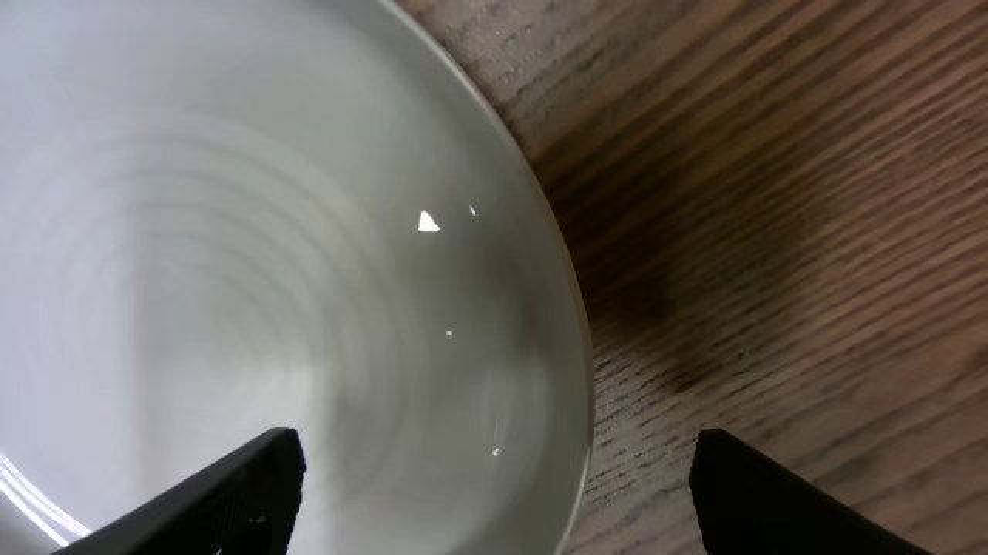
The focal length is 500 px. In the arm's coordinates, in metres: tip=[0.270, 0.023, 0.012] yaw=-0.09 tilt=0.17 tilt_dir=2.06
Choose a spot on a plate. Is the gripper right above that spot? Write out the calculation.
Plate: pixel (286, 262)
Spot straight below the gripper: (498, 399)
Error right in the picture ≈ -0.049 m
Error up in the picture ≈ 0.031 m
Picture right, in the arm's axes = (cos(yaw), sin(yaw)) = (cos(-0.09), sin(-0.09)) = (0.996, -0.090)
Picture up, in the arm's axes = (-sin(yaw), cos(yaw)) = (0.090, 0.996)
Move = error right × picture right + error up × picture up = -0.049 × (0.996, -0.090) + 0.031 × (0.090, 0.996) = (-0.046, 0.035) m
Goal = tip + move = (0.270, 0.023) + (-0.046, 0.035) = (0.224, 0.058) m
Distance to move = √((-0.046)² + 0.035²) = 0.058 m
Lined up (within 0.02 m)? 0.058 ≥ 0.02, so no
